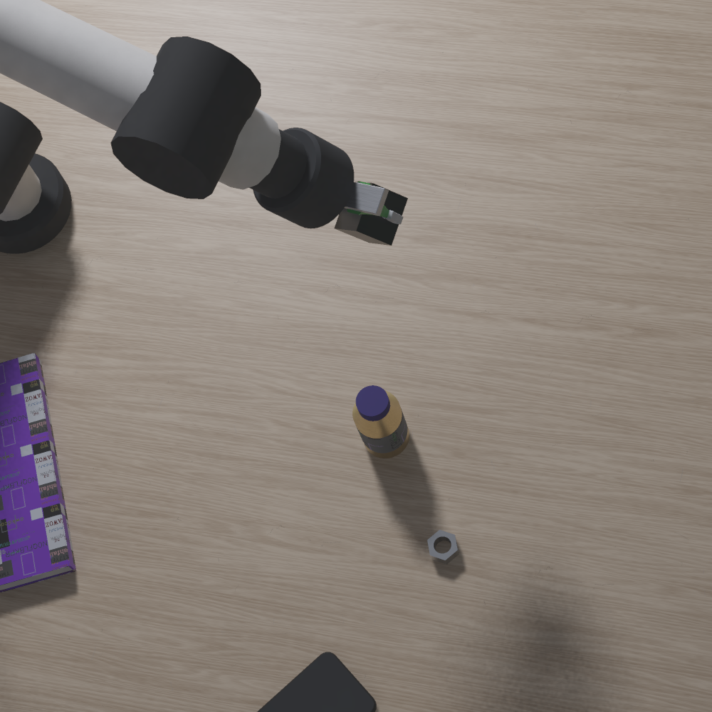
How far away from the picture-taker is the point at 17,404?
63.56 inches

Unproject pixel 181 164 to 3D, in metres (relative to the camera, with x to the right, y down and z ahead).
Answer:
(-0.124, -0.136, 1.164)

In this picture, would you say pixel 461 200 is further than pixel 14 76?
Yes

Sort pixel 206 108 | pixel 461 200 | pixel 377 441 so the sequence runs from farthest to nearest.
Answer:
pixel 461 200 → pixel 377 441 → pixel 206 108

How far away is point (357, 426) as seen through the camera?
150.1 centimetres

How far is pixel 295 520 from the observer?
5.052 feet

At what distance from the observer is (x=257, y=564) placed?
60.16 inches

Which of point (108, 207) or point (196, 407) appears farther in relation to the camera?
point (108, 207)

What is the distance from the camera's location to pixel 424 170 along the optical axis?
166.9 cm

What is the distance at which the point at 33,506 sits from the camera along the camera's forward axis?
1.567 meters

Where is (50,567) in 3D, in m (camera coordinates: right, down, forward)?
(-0.287, 0.198, 1.540)

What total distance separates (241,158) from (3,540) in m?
0.536

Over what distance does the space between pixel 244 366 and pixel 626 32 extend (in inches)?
20.75

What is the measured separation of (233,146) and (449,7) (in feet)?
2.026

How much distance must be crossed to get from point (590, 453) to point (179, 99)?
0.566 m

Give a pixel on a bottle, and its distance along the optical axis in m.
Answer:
[380,422], 1.484 m

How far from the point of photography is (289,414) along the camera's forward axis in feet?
5.198

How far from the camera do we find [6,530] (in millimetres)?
1562
